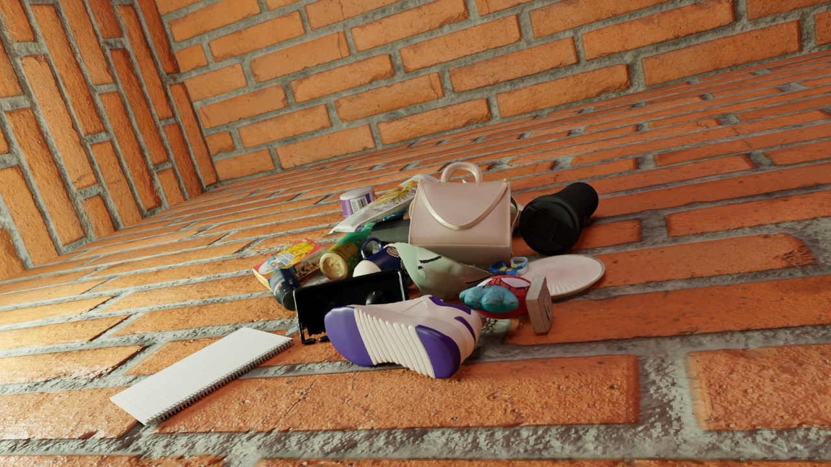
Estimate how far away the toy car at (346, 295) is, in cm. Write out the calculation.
Edges: (297, 317), (408, 294)
Real size parallel to the image plane ≈ 18.2 cm
Apparent size = √((408 - 297)² + (317 - 294)²) = 113 px
Focal length ≈ 600 px
Depth = focal length × real size / apparent size = 600 × 18.2 / 113 = 96.6 cm
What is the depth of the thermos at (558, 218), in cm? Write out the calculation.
Edges: (520, 215), (592, 214)
Real size parallel to the image plane ≈ 13.3 cm
Apparent size = √((592 - 520)² + (215 - 214)²) = 72 px
Depth = focal length × real size / apparent size = 600 × 13.3 / 72 = 110.8 cm
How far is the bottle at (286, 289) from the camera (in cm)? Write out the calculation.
Edges: (275, 271), (295, 309)
Real size parallel to the image plane ≈ 8.5 cm
Apparent size = √((295 - 275)² + (309 - 271)²) = 43 px
Depth = focal length × real size / apparent size = 600 × 8.5 / 43 = 118.6 cm
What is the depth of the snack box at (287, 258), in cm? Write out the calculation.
Edges: (259, 281), (324, 247)
Real size parallel to the image plane ≈ 16.3 cm
Apparent size = √((324 - 259)² + (281 - 247)²) = 73 px
Depth = focal length × real size / apparent size = 600 × 16.3 / 73 = 134.0 cm
